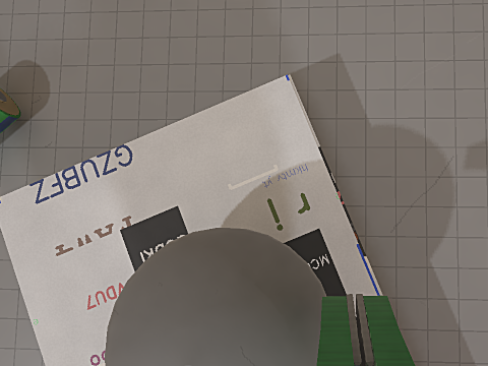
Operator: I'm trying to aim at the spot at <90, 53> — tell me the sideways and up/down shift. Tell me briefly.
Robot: Roughly 11.9 cm left and 6.3 cm up.
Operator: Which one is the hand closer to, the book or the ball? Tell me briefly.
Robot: Looks like the ball.
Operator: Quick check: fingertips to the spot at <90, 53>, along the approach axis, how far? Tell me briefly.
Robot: Something like 12.1 cm.
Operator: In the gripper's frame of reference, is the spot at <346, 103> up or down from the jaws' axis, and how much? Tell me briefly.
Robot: Jog 4.1 cm up.
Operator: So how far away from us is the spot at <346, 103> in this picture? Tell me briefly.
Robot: Looks like 21.0 cm.
